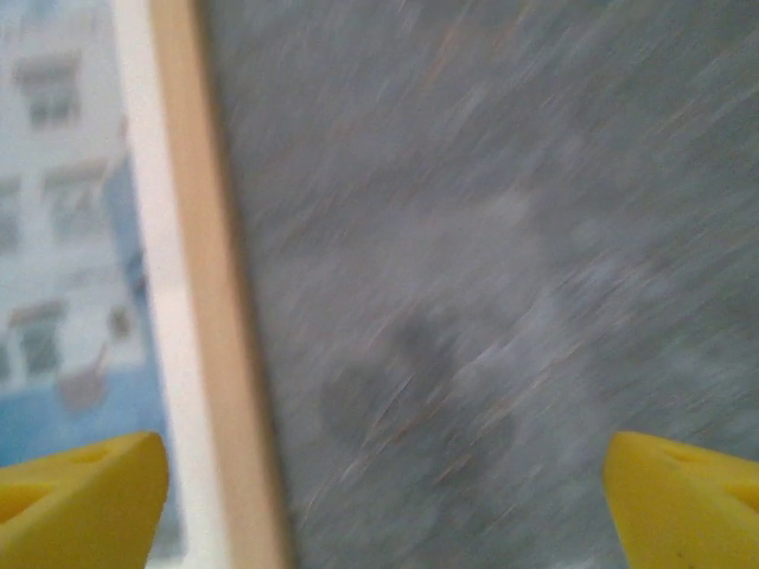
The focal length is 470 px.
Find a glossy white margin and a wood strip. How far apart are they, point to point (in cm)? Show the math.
Glossy white margin: pixel (206, 548), depth ~ 20.6 cm
Wood strip: pixel (233, 378), depth ~ 21.6 cm
Difference across the image ~ 7.5 cm
Depth difference = 21.6 - 20.6 = 1.0 cm
Straight-line distance = sqrt(difference across the image**2 + depth difference**2) = sqrt(7.5**2 + 1.0**2) = 7.6 cm
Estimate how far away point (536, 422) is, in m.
0.203
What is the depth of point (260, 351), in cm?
21.7
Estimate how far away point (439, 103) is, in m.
0.226
